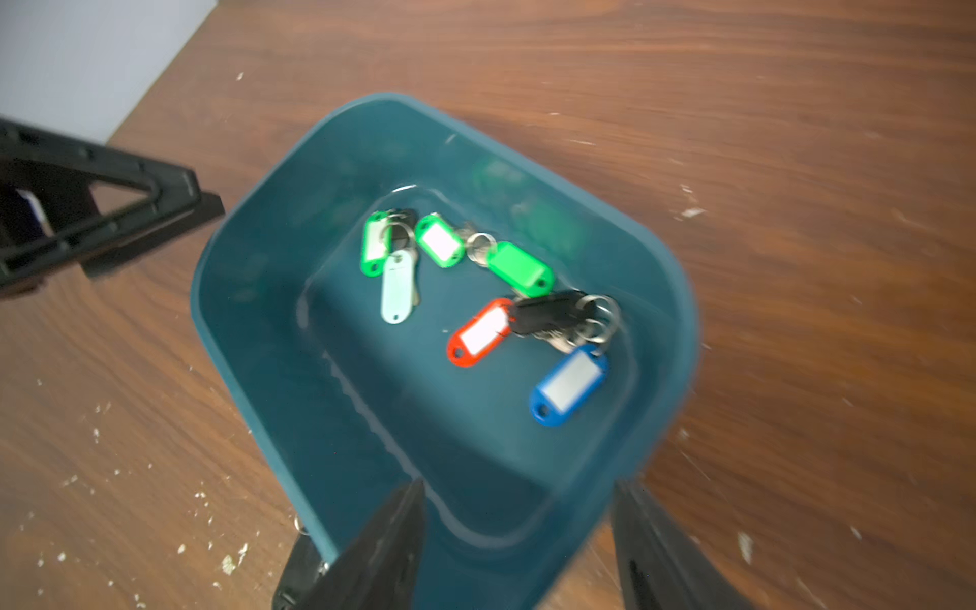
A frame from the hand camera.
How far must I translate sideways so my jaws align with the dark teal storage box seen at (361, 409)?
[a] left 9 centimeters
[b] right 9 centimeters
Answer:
[a] left 9 centimeters
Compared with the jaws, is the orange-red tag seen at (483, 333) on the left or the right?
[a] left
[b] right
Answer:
[a] left
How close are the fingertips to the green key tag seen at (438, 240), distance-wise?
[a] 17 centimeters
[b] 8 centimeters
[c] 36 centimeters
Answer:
[a] 17 centimeters
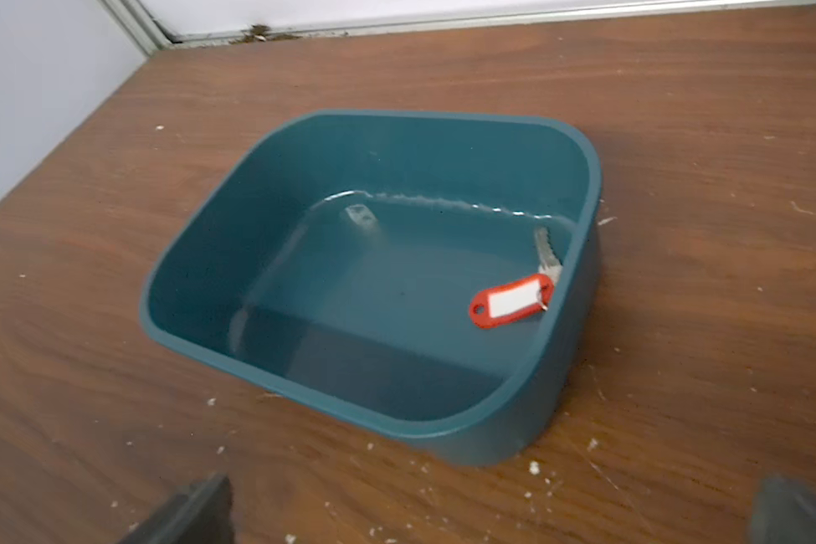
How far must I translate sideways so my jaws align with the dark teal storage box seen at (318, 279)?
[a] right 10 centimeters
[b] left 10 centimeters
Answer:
[b] left 10 centimeters
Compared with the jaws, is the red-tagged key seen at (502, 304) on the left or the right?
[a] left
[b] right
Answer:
[b] right
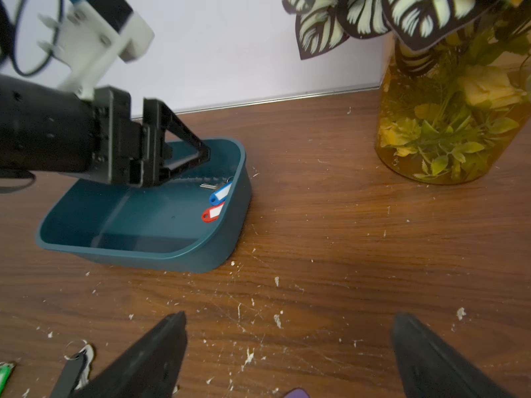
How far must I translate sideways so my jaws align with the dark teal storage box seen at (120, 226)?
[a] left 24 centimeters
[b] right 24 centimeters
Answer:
[a] left 24 centimeters
